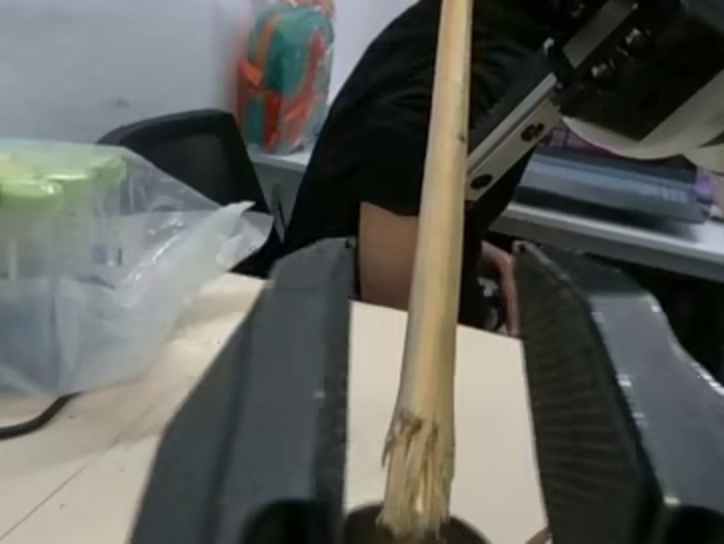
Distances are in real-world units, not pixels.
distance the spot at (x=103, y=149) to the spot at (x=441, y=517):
57 centimeters.
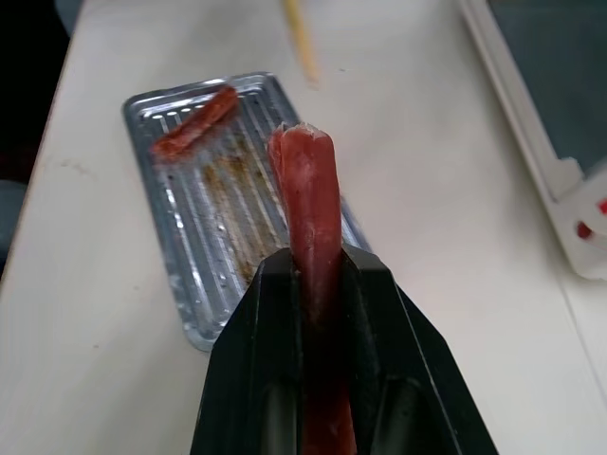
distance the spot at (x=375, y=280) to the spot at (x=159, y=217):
23 centimeters.
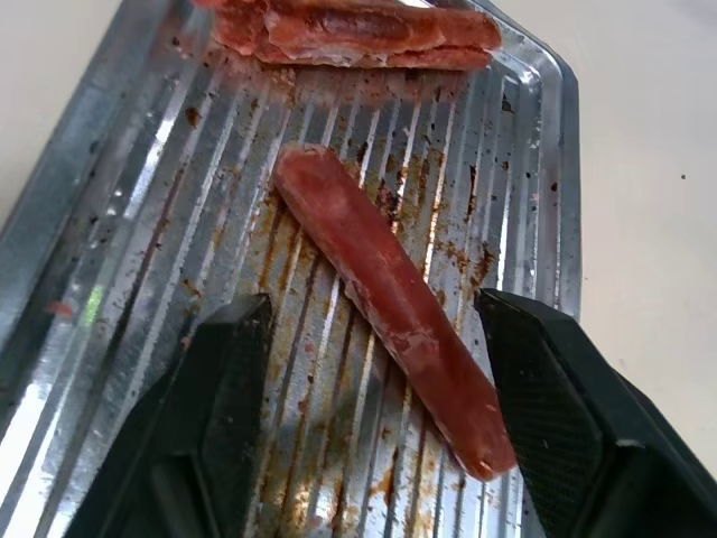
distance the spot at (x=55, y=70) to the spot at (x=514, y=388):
13 centimeters.
